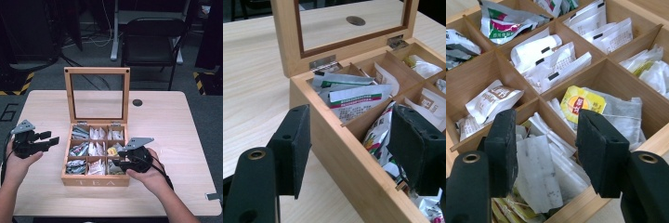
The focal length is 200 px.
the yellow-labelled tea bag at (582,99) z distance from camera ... 16.3 centimeters
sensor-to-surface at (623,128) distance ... 16.0 centimeters
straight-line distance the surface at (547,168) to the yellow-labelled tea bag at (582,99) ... 7.0 centimeters
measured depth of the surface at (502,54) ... 17.2 centimeters
